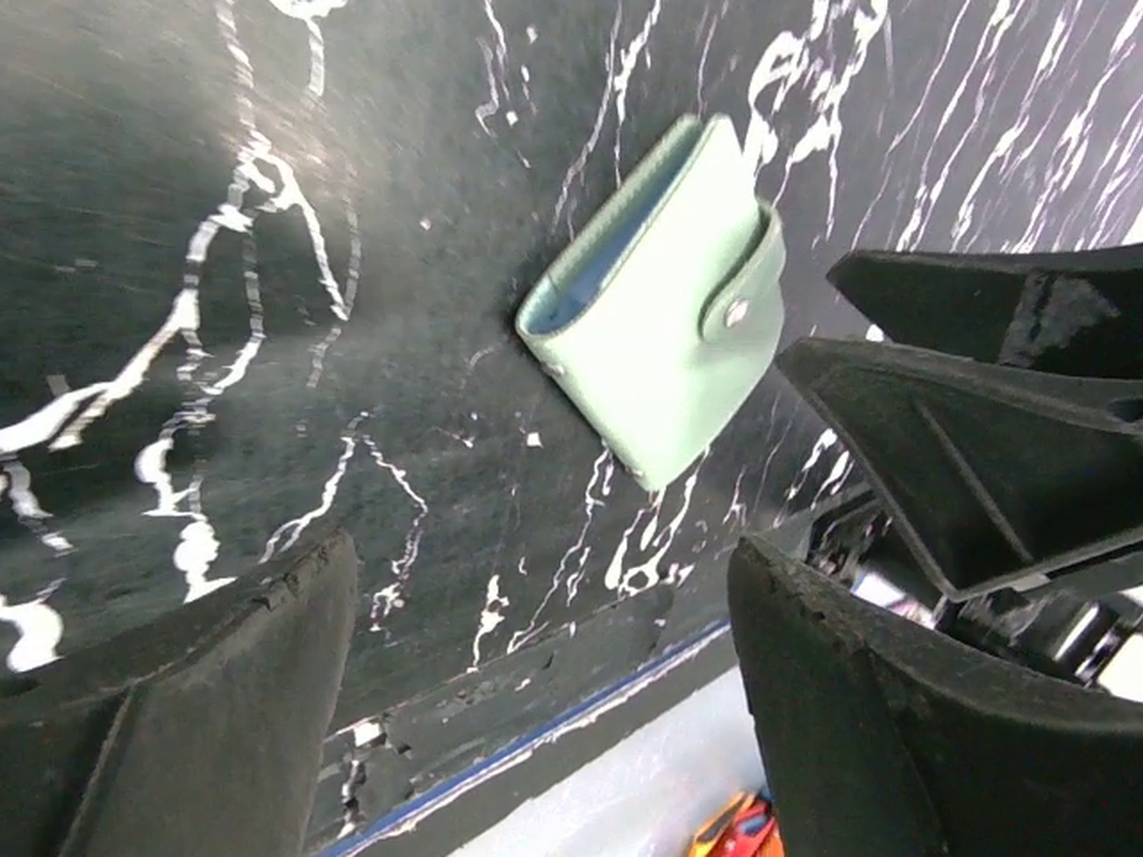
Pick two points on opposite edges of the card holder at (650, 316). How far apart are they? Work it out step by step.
Actual size ≈ 7.9 cm
Edges: (581, 410), (763, 203)
Size in pixels = √((763 - 581)² + (410 - 203)²) = 276 px
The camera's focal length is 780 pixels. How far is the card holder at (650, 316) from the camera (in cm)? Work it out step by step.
Distance from the camera = focal length · actual size / size in pixels = 780 · 7.9 / 276 = 22.3 cm
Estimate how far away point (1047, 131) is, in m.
0.373
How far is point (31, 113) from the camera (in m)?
0.111
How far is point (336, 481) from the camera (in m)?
0.187
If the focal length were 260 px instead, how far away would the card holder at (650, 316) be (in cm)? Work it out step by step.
Distance from the camera = focal length · actual size / size in pixels = 260 · 7.9 / 276 = 7.4 cm
